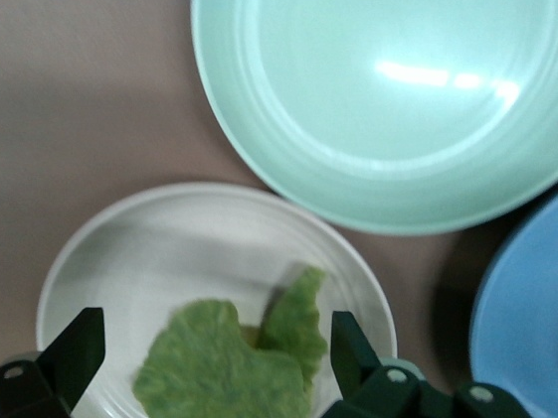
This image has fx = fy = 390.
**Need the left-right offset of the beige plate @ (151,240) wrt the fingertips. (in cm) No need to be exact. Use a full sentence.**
Measured sideways from the fingers, the position of the beige plate @ (151,240) is 4 cm left.

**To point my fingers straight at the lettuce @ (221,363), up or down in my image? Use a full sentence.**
To point straight at the lettuce @ (221,363), the robot's hand shifts in its camera picture down.

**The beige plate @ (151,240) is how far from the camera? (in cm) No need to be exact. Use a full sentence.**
The camera sees the beige plate @ (151,240) at a depth of 21 cm.

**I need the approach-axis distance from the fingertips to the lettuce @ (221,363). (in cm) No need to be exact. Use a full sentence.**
Measured along the approach axis, the fingertips are short of the lettuce @ (221,363) by 6 cm.

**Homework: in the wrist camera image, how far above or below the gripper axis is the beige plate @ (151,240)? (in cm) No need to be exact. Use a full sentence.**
In the eye-in-hand camera, the up/down gap between the gripper's aim and the beige plate @ (151,240) is 3 cm up.

